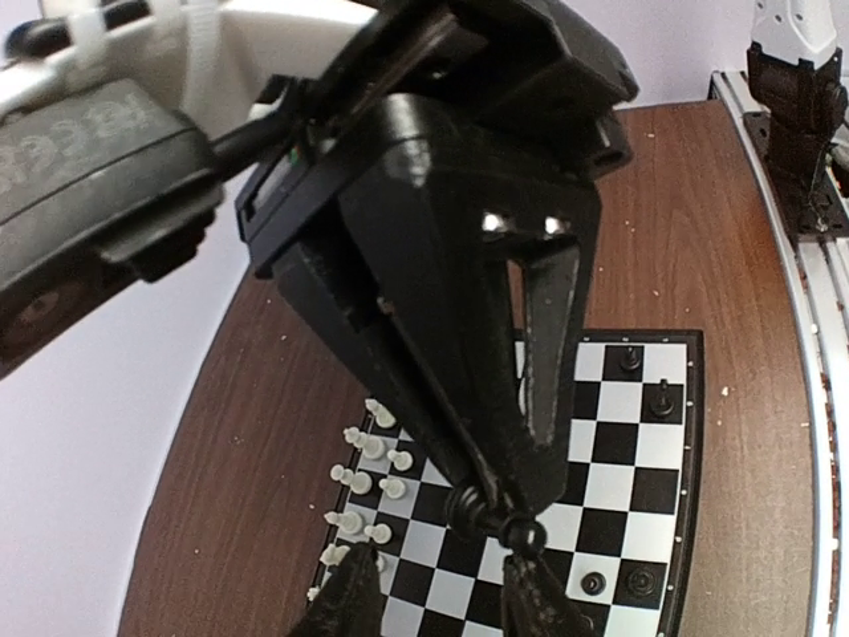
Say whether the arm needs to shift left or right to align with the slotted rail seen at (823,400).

Right.

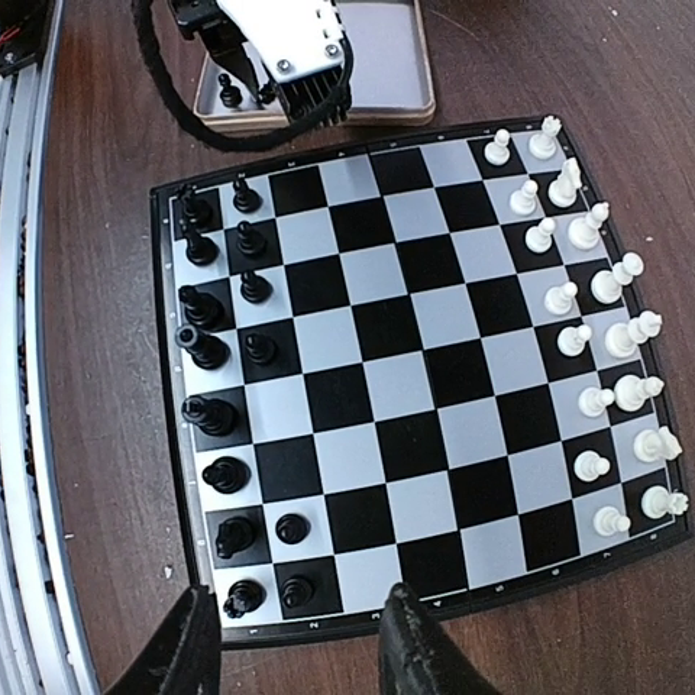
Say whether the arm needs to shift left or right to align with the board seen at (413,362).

Right.

